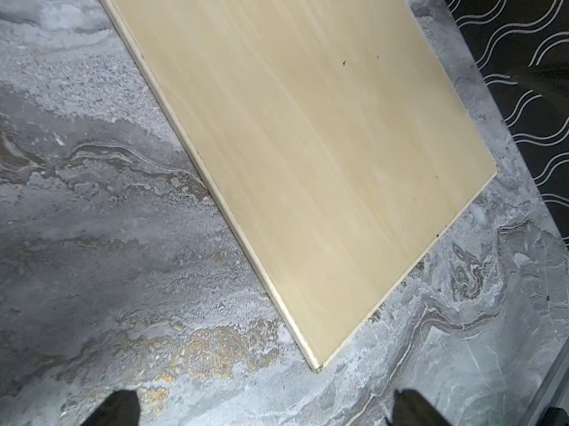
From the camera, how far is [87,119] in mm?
194

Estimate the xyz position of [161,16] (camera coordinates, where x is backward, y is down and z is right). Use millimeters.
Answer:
(-233, -124, -83)

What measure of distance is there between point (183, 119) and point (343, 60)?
16.5cm

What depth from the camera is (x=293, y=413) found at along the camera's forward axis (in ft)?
0.702

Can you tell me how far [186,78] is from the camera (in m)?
0.231

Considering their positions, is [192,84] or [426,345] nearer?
[192,84]

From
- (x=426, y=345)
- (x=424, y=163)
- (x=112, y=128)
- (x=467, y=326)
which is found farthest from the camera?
(x=424, y=163)

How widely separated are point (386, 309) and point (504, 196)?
21.6cm

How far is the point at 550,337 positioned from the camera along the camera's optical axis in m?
0.371

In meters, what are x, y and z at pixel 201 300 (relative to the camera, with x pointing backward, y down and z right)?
(-0.202, 0.047, -0.049)

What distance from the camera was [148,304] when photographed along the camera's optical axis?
0.187 metres

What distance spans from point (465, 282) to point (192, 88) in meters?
0.278

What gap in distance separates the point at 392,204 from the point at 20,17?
27.7 centimetres

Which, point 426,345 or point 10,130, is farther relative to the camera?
point 426,345

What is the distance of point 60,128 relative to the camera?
0.186m

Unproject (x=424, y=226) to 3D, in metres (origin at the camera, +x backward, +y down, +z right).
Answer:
(-0.313, 0.011, 0.120)

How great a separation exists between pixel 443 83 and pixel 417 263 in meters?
0.197

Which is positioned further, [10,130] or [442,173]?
[442,173]

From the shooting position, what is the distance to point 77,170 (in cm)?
18.5

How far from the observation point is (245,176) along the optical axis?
23.6 centimetres

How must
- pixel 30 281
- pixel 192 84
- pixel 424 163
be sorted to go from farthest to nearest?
pixel 424 163, pixel 192 84, pixel 30 281

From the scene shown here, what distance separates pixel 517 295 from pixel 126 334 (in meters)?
0.360

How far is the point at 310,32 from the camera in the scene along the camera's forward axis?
0.304 metres
